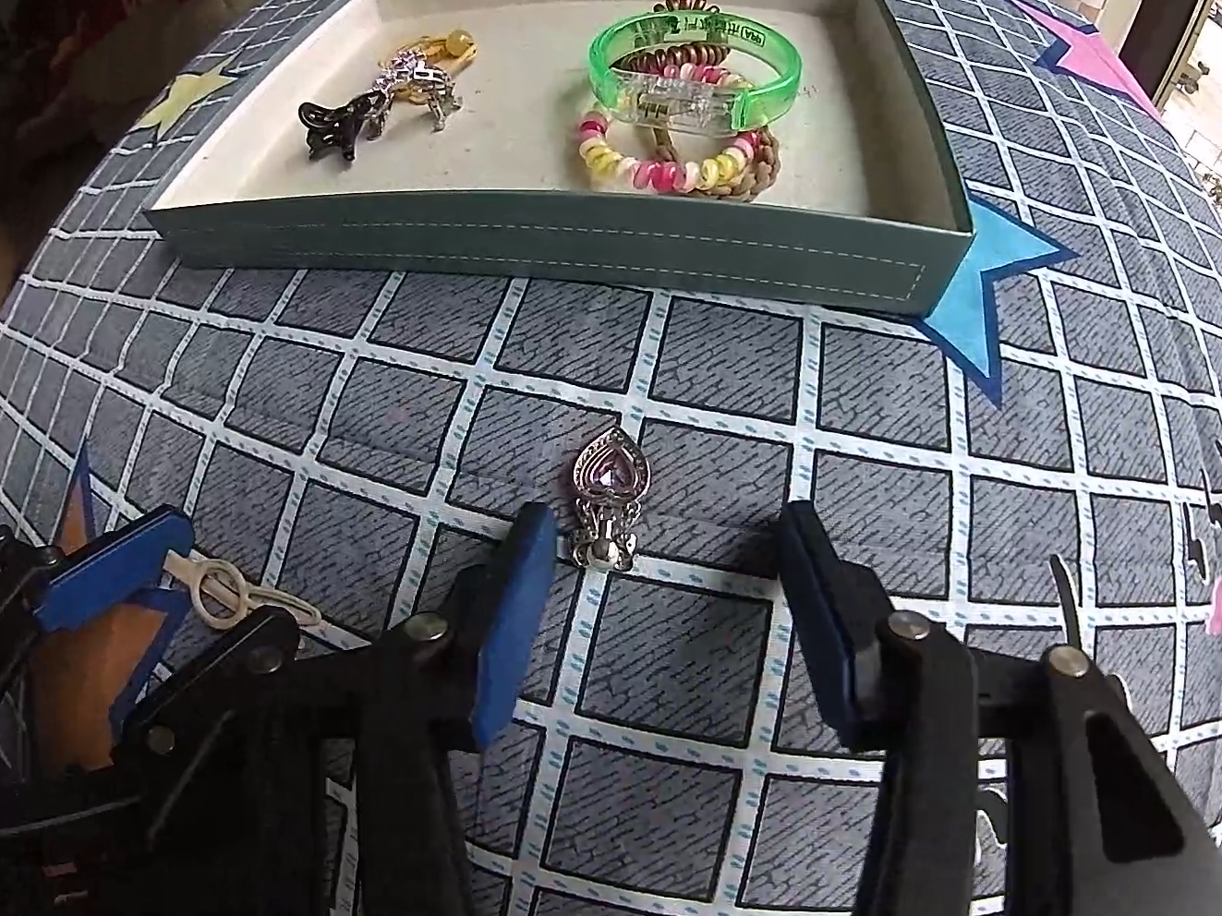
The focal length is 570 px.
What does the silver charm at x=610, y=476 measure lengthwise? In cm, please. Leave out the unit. 3.3
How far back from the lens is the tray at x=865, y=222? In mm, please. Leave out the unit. 125
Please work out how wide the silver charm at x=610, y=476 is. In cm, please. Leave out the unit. 1.5
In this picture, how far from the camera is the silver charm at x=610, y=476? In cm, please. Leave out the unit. 13.0
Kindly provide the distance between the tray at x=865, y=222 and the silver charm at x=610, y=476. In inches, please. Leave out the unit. 3.3
